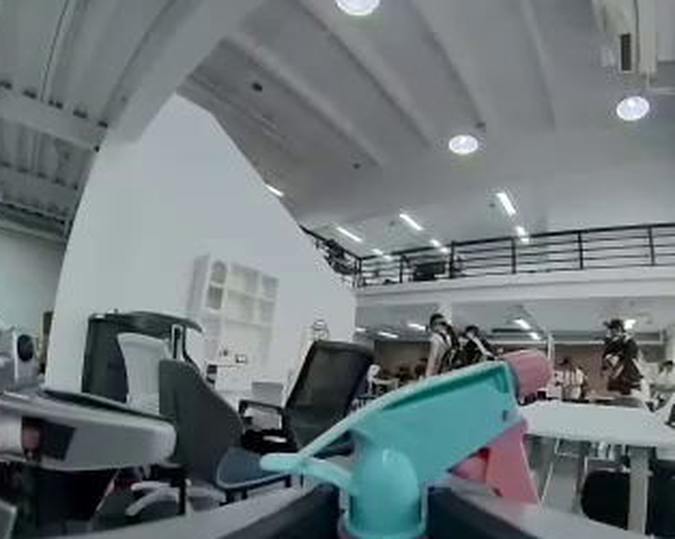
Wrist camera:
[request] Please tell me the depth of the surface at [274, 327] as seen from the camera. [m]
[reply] 4.03 m
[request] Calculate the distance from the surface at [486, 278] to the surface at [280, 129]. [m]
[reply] 5.25 m
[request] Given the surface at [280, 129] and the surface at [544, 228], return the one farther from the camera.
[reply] the surface at [280, 129]
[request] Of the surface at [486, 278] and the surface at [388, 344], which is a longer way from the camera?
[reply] the surface at [388, 344]
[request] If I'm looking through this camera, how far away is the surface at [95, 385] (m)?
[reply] 1.82 m
